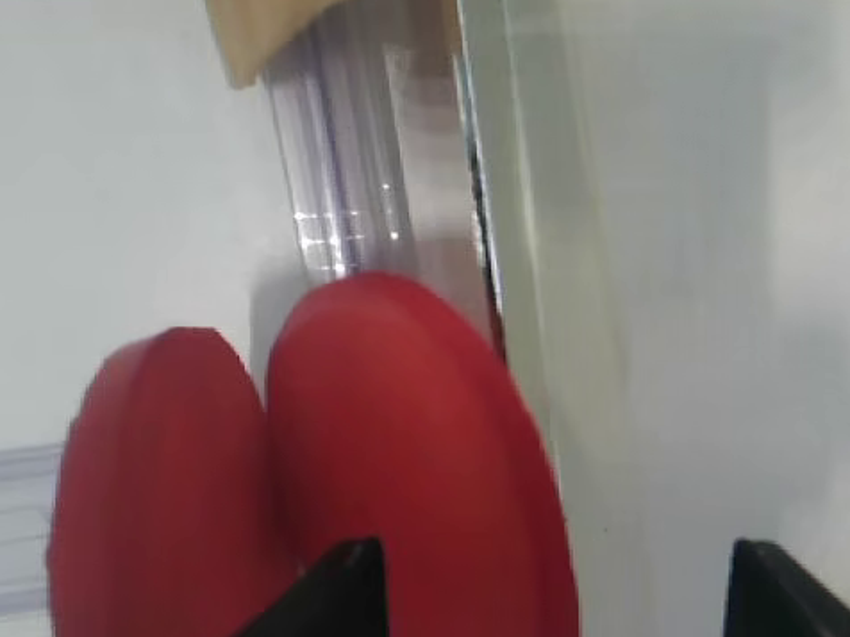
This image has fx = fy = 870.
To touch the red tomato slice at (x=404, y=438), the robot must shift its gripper 0.022 m to the left, 0.017 m up and 0.008 m forward.
